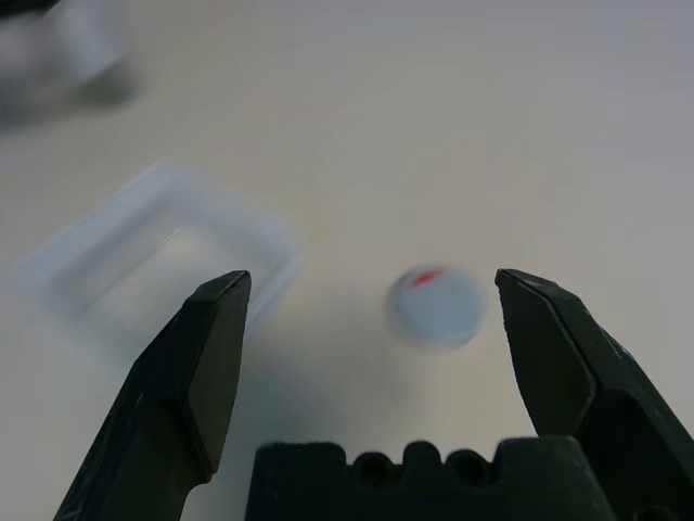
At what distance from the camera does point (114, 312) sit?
25.8 cm

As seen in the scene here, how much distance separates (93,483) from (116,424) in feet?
0.034

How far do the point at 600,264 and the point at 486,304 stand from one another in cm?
8.5

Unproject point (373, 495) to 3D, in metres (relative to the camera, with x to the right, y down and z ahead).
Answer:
(0.005, 0.032, 0.057)

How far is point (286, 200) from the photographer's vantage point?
0.321 m

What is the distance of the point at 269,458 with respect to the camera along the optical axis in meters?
0.063

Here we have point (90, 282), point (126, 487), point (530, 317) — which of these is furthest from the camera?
point (90, 282)

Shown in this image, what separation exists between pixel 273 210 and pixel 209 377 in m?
0.232

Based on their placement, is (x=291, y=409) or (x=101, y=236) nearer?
(x=291, y=409)

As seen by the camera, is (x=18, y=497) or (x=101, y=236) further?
(x=101, y=236)

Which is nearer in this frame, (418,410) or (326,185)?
(418,410)

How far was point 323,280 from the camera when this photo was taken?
0.271 meters

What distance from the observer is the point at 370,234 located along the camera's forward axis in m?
0.295

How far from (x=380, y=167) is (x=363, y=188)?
28 mm

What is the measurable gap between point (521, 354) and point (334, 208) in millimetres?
218

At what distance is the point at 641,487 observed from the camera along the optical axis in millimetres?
71

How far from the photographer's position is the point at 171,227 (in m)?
0.305

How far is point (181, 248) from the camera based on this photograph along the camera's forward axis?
29.1 cm

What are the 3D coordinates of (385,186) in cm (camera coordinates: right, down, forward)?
(3.5, -5.6, 32.8)

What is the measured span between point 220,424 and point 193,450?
0.010 meters

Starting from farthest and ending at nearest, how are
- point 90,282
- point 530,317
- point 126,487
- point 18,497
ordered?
point 90,282 → point 18,497 → point 530,317 → point 126,487

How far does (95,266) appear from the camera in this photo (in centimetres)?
28.4

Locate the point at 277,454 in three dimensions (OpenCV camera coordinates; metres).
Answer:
(-0.009, 0.029, 0.064)
